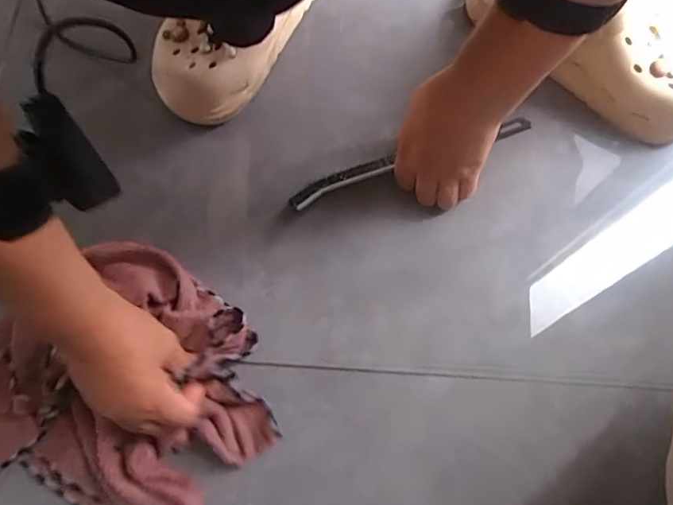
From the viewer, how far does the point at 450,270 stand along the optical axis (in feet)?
1.458

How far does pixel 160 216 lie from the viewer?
46.1 centimetres

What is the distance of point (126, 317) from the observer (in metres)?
0.345

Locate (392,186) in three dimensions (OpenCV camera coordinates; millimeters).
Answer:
(52, -60, 456)

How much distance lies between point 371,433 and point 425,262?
156 millimetres

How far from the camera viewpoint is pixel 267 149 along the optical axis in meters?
0.485

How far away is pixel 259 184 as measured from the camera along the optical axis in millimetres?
472

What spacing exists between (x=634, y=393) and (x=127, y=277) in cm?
42.7

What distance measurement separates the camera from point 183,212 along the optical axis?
1.528ft

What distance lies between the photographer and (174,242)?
45.5cm

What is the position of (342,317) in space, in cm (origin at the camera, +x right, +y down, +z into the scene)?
(0.5, 5.7, 43.3)

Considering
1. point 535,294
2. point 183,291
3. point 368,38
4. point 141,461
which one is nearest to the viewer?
point 141,461

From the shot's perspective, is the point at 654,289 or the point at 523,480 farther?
the point at 654,289

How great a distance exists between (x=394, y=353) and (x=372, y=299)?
0.167 ft

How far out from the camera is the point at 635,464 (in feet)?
1.258

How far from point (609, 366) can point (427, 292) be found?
6.41 inches

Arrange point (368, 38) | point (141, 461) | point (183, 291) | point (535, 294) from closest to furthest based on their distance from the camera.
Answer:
point (141, 461)
point (183, 291)
point (368, 38)
point (535, 294)

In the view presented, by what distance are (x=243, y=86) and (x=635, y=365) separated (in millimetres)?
425

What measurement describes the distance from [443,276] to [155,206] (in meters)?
0.269

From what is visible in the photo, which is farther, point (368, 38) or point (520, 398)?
point (368, 38)

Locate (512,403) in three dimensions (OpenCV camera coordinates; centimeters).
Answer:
(14.7, 12.6, 40.6)

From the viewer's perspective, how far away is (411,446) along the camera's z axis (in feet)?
1.320

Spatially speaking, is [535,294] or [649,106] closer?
[649,106]
